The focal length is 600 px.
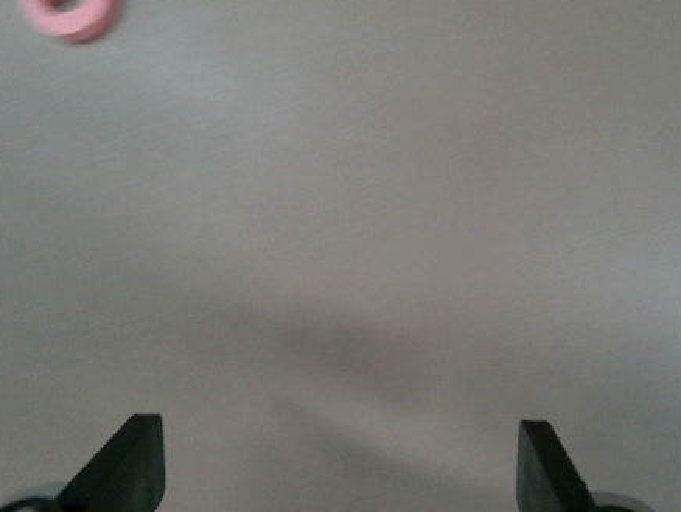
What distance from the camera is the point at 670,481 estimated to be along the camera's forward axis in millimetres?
216

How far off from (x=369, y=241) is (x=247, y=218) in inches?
1.79

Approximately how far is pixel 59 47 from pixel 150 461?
16.0 cm

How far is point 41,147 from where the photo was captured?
23.0 cm

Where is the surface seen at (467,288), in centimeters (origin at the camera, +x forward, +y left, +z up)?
(21.8, -4.6, -1.2)

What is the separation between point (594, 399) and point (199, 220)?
15.9 centimetres

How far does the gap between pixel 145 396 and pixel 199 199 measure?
0.248ft

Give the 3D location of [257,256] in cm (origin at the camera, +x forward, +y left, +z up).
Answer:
(22.5, 3.0, 0.0)

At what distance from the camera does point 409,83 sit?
0.216 metres

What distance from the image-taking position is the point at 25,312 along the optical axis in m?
0.234

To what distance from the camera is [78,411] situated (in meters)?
0.235

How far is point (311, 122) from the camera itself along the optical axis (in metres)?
0.220

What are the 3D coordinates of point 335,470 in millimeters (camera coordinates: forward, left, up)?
(227, 2, -79)

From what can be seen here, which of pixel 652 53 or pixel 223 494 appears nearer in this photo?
pixel 652 53

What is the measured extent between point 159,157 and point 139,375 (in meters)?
0.081

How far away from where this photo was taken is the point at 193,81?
0.223 meters

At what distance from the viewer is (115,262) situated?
230 mm

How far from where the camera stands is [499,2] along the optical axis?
0.211m

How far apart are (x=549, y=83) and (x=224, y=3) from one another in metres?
0.123
